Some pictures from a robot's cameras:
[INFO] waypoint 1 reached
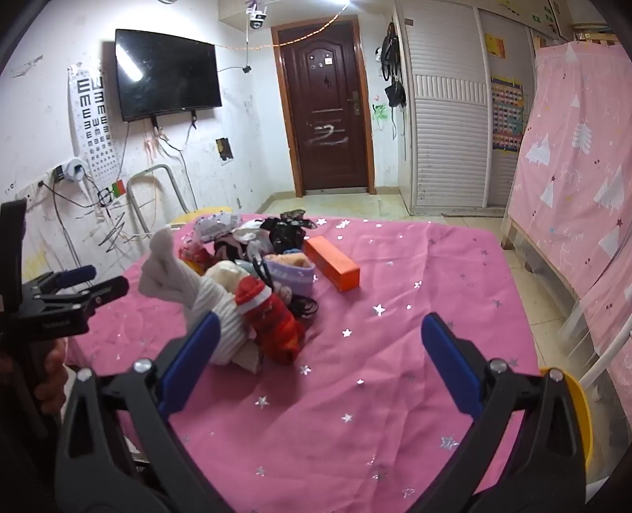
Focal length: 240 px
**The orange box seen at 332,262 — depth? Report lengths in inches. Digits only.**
10.3

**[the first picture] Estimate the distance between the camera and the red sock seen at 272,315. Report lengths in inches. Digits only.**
6.6

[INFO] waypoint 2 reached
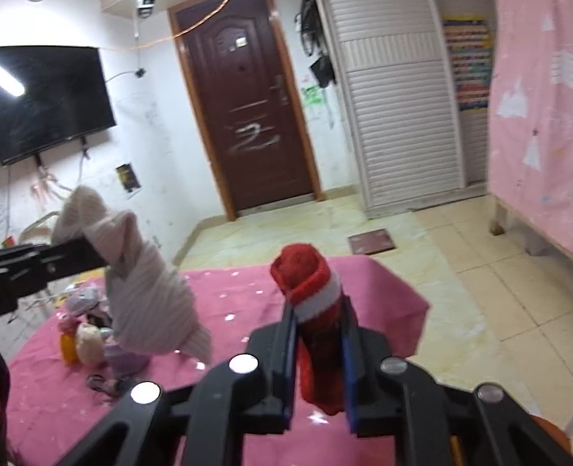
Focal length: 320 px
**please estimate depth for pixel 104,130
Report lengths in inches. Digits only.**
66.3

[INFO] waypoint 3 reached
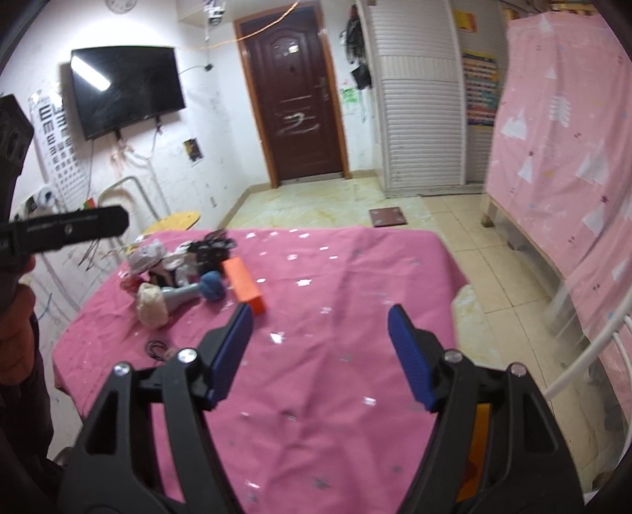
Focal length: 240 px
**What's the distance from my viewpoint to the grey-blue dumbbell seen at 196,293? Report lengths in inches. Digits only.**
10.9

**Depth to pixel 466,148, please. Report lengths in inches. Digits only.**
66.2

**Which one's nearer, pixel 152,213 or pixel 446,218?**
pixel 152,213

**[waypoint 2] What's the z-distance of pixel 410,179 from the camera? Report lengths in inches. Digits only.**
80.4

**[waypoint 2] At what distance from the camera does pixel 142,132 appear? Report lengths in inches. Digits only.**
85.2

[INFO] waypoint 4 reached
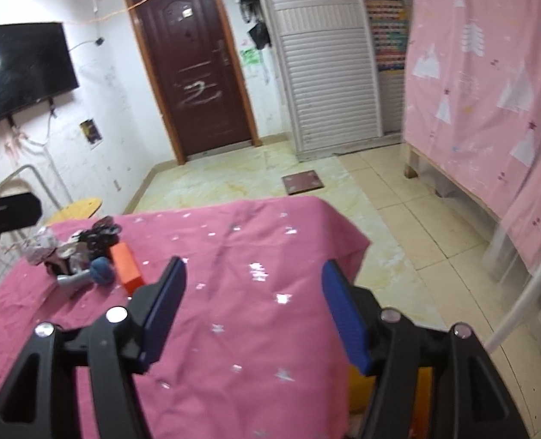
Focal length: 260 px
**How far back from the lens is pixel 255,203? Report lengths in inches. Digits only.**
14.0

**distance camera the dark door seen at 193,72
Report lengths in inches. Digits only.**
86.0

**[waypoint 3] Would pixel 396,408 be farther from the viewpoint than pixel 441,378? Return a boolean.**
true

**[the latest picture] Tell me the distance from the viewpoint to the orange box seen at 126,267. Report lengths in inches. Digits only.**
10.6

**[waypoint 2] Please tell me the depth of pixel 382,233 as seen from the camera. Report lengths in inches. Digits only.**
77.4

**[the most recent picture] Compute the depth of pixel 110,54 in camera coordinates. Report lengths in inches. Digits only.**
71.5

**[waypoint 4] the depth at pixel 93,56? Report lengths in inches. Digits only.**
60.6

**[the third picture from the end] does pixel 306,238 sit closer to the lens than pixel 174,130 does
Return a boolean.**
true

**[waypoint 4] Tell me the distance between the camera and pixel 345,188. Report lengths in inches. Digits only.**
67.3

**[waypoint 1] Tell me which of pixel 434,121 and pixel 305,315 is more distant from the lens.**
pixel 434,121

